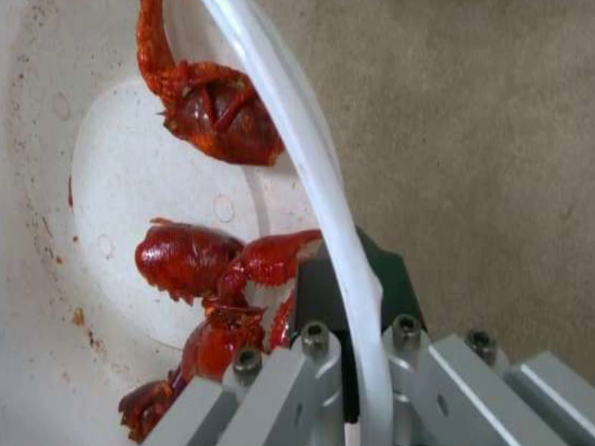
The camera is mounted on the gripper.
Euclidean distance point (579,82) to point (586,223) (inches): 7
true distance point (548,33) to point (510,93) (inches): 4
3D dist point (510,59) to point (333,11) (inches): 14
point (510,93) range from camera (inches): 24
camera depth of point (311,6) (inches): 30
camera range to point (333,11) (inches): 29
